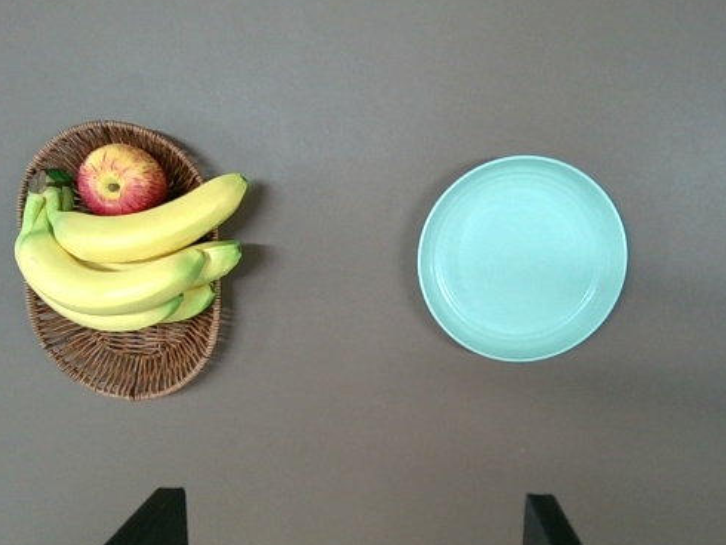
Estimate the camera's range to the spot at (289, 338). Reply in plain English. From the lens, the spot at (289, 338) is about 0.609 m away.
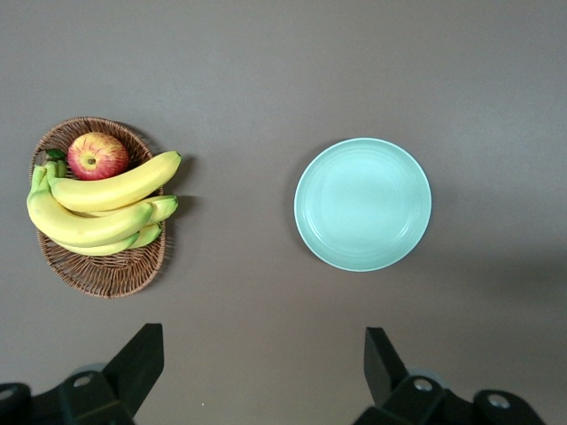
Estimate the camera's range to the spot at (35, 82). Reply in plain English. From the lens, the spot at (35, 82) is about 0.514 m away.
